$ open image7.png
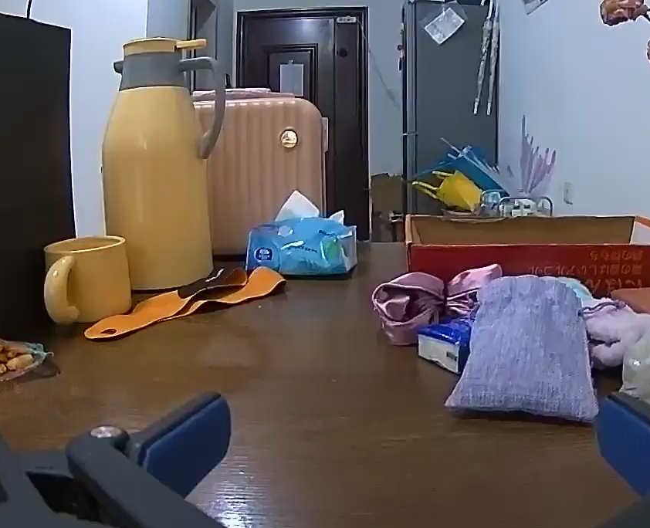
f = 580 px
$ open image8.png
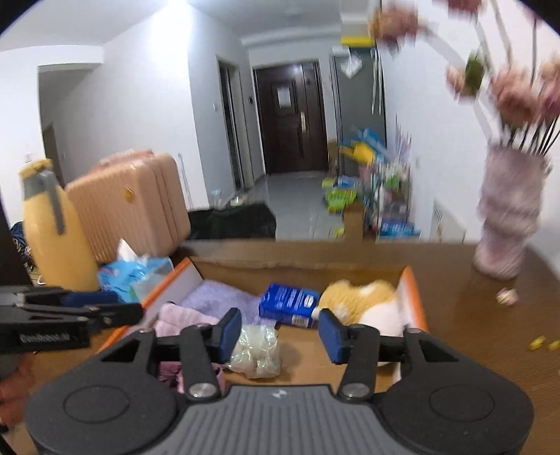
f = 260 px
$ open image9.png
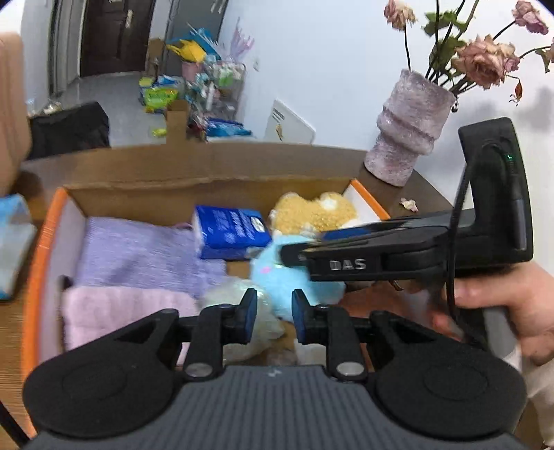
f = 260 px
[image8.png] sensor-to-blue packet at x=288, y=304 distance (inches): 13.4
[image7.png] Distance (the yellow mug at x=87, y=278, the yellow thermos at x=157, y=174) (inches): 6.6
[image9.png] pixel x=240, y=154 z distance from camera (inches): 16.5
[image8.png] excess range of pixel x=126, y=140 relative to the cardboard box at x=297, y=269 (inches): 86.5
